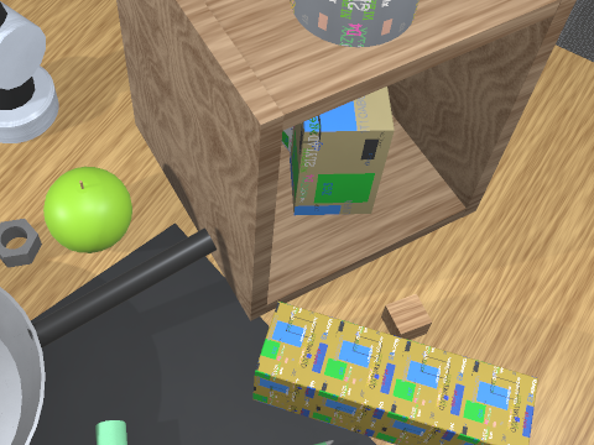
<question>What's the depth of pixel x=123, y=294 in this frame? In cm, please.</question>
<answer>70.5 centimeters.</answer>
<question>What is the direct line distance between the nut seen at x=12, y=233 and the box seen at x=396, y=389? In cm, please.</question>
<answer>38.4 centimeters.</answer>
<question>At what distance from the camera does the nut seen at x=12, y=233 appear? In cm, please.</question>
<answer>78.0 centimeters.</answer>
<question>Depth estimate for the box seen at x=396, y=389, please. In cm, please.</question>
<answer>66.4 centimeters.</answer>
<question>Tell me the distance from the camera to pixel x=402, y=304. In cm, please.</question>
<answer>75.3 centimeters.</answer>
<question>How far does pixel x=432, y=103 lie from the point of view of this shot? In cm, please.</question>
<answer>79.3 centimeters.</answer>
<question>How far into the scene is pixel x=259, y=399, counting from the camera? In cm, please.</question>
<answer>71.8 centimeters.</answer>
